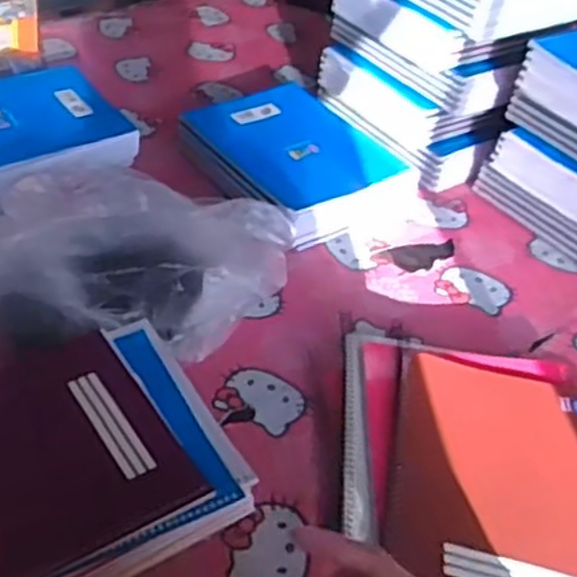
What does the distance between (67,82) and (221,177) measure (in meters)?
0.278

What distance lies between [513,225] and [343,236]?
9.79 inches

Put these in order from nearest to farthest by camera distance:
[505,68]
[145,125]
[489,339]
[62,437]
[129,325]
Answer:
[62,437] → [129,325] → [489,339] → [505,68] → [145,125]

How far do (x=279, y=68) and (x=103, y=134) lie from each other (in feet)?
1.418

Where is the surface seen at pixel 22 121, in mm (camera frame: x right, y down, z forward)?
(-353, -220, 1049)

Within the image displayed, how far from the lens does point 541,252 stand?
1.135 m

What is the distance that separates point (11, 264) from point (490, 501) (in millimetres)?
496

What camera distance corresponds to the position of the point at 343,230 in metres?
1.059

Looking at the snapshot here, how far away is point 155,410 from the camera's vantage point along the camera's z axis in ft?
2.398

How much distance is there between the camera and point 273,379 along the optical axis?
2.841ft

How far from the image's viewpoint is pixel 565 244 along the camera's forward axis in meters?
1.111

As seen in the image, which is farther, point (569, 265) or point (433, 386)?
point (569, 265)

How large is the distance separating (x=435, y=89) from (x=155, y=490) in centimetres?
68.8

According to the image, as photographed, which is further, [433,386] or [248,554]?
[433,386]

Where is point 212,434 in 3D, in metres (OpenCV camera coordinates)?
(-0.067, 0.125, 0.727)

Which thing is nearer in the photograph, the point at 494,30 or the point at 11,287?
the point at 11,287

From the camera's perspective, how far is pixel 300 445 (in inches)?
31.92

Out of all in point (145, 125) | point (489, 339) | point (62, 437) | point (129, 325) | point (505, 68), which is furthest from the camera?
point (145, 125)

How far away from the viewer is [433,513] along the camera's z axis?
0.736 meters

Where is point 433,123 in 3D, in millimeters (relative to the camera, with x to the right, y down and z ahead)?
(196, -225, 1138)

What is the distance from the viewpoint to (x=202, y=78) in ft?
4.351

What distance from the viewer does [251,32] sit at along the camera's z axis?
150.3cm

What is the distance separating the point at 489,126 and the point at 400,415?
1.625 ft
